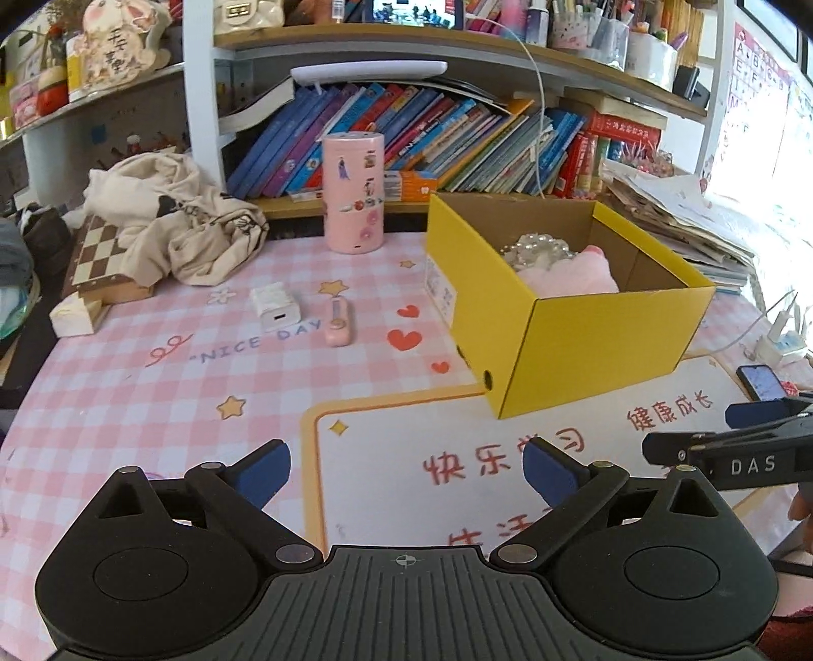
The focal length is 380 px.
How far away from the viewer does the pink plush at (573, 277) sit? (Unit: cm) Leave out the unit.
28.2
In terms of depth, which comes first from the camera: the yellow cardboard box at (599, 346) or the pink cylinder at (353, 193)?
yellow cardboard box
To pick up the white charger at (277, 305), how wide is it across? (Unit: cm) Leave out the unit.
4.2
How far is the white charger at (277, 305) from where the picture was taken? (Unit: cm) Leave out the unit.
37.1
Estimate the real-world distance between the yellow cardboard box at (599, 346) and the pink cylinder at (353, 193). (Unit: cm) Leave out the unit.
35.0
